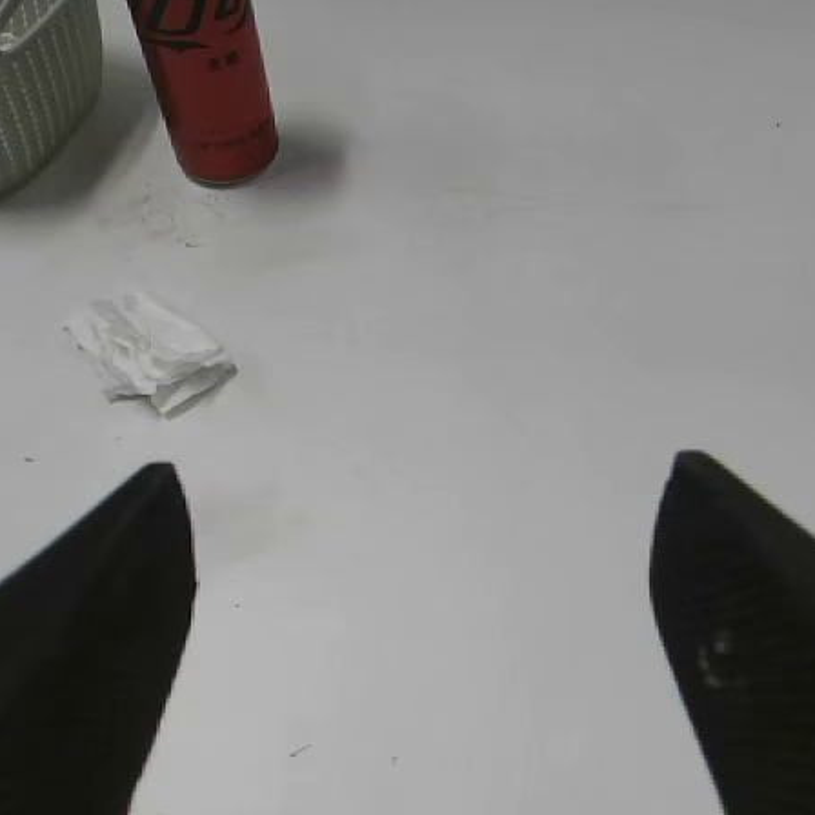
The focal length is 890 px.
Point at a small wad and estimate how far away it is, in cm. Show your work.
Location: (146, 352)
Opposite edges: (103, 379), (187, 322)
Size in pixels = √((187 − 103)² + (379 − 322)²) = 102 px
Real size ≈ 4.2 cm
Depth = focal length × real size ÷ size in pixels = 890 × 4.2 ÷ 102 = 36.6 cm
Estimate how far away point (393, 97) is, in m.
0.498
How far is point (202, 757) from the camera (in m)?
0.289
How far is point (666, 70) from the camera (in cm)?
50.7
